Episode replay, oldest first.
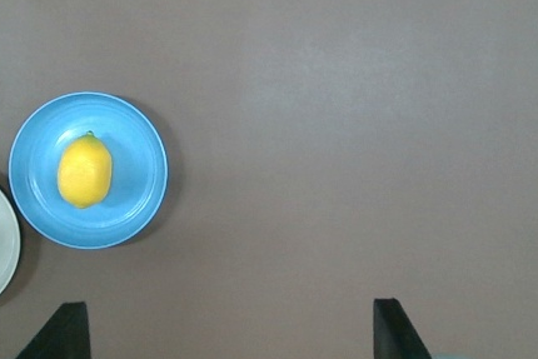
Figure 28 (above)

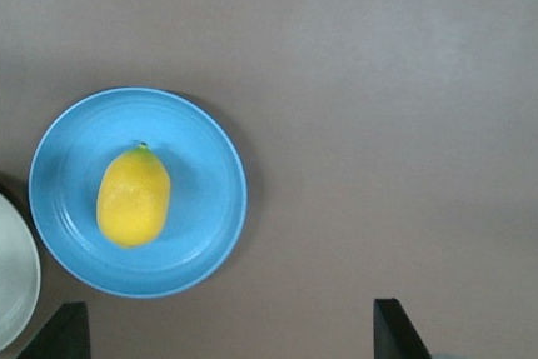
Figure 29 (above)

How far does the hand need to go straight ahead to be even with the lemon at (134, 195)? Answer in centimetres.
23.5 centimetres
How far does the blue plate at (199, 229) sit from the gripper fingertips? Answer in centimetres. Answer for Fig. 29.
30.4 centimetres
